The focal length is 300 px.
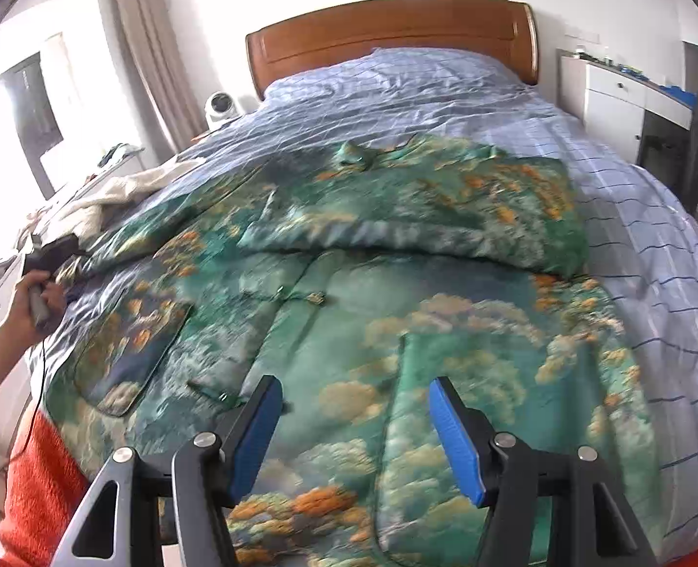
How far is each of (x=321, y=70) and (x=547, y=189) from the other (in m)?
1.572

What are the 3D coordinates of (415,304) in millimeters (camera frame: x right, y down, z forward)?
(46, 15, 203)

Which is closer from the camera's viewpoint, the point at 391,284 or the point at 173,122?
the point at 391,284

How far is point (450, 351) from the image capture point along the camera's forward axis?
168mm

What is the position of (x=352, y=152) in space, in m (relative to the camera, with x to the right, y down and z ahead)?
(0.004, -0.208, 0.442)

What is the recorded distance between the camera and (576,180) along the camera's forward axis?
0.340 metres

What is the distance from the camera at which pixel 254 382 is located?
18.4cm

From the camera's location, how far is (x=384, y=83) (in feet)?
3.783

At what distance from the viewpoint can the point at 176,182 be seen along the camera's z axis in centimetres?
61.2

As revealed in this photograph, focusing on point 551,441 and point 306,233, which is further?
point 306,233

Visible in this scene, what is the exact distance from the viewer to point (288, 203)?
14.36 inches

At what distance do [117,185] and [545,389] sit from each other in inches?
36.97

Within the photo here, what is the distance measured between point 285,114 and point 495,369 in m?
1.182

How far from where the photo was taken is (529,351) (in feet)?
0.506

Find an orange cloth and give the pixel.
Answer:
(38, 490)

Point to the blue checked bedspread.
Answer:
(676,266)

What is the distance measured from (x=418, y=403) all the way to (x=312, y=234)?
0.183 m

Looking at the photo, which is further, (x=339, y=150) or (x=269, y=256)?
(x=339, y=150)

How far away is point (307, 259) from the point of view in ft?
0.889
